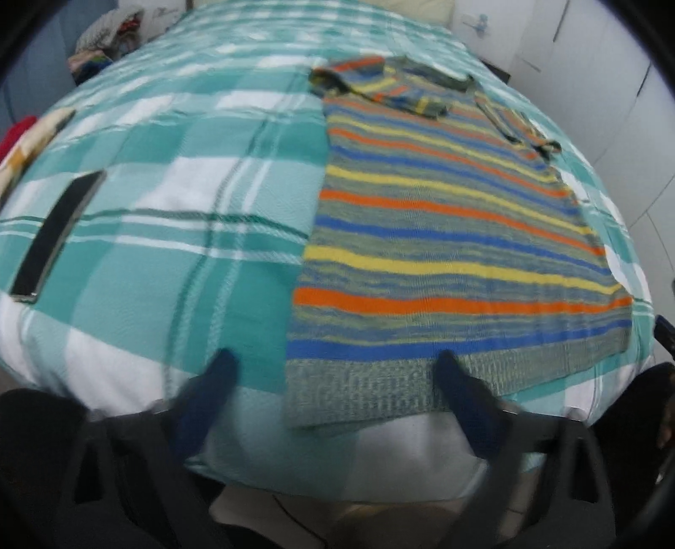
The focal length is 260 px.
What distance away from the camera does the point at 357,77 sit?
27.4cm

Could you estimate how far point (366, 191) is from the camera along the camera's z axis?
0.176 m

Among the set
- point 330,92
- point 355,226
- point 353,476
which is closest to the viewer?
point 353,476

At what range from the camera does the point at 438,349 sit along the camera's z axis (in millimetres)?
126

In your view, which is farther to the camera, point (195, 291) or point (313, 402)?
point (195, 291)

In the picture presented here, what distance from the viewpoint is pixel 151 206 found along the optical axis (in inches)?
6.01

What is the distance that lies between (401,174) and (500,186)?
115 mm

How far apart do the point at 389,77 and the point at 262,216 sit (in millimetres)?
340

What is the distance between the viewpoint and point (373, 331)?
0.127 m

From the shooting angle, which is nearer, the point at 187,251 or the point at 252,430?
the point at 252,430

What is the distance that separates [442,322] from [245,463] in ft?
0.401

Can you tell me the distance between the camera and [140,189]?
0.528 feet

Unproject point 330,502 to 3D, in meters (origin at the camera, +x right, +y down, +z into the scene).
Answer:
(-0.001, 0.101, 0.087)

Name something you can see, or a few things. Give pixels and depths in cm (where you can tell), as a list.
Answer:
- striped shirt (443, 236): 16.4 cm
- dark flat phone-like slab (55, 232)

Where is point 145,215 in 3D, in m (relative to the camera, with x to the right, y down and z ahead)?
(-0.135, -0.046, 0.149)

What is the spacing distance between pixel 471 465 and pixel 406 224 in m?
0.151

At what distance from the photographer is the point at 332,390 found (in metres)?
0.110

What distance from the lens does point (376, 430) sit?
10.5 centimetres
